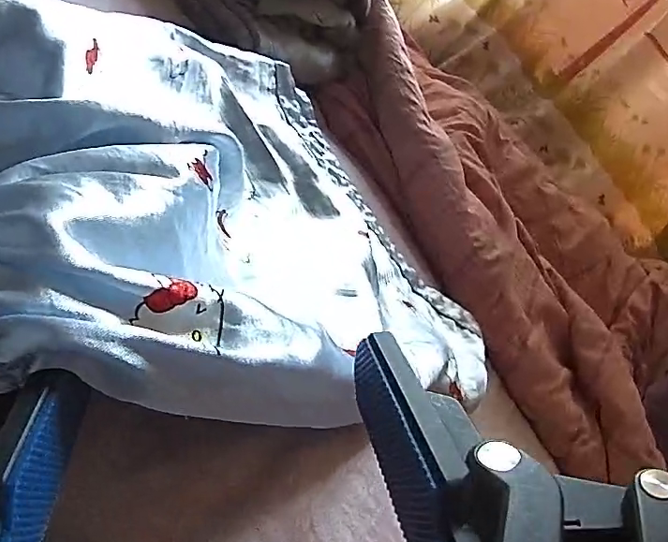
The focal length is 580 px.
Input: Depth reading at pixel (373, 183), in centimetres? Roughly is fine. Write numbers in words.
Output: Sixty-four centimetres.
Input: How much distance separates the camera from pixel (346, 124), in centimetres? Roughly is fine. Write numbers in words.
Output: Sixty-seven centimetres.
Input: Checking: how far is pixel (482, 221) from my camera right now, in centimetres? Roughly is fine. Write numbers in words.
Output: Sixty-two centimetres.
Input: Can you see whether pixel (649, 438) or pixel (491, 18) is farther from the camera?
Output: Pixel (491, 18).
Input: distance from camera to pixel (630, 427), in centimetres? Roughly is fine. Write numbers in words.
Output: Fifty-six centimetres.
